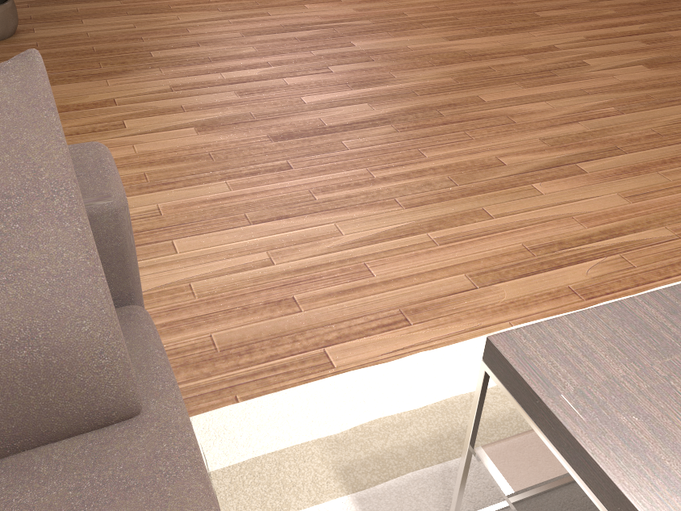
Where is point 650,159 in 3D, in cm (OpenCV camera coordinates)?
(134, -42, 312)

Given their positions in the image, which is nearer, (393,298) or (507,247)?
(393,298)

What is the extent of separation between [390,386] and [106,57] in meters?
2.78

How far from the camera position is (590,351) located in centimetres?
125

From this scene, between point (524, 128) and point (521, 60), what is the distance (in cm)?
93

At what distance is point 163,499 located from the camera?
3.21 ft

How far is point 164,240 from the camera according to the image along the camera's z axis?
2.46 m

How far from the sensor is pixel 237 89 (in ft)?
11.7

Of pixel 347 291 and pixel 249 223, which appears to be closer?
pixel 347 291

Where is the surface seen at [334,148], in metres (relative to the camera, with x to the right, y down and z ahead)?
(-0.03, -0.46, 3.08)

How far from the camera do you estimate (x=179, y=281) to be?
2.28 m

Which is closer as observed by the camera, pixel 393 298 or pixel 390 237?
pixel 393 298

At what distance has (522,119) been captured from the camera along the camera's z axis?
11.2ft

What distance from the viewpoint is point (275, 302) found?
7.25 feet

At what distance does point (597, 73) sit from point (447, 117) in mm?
1110

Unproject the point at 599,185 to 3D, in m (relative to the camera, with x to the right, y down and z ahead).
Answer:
(1.04, -0.28, 2.91)

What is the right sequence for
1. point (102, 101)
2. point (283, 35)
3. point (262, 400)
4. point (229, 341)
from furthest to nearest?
point (283, 35), point (102, 101), point (229, 341), point (262, 400)

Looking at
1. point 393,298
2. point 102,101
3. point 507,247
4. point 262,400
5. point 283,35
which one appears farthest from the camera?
point 283,35

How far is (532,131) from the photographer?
3296mm

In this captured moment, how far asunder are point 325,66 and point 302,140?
914 mm

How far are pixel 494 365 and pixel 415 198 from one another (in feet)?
5.09

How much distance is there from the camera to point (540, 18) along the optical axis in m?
4.75

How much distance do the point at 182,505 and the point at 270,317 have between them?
1187 millimetres
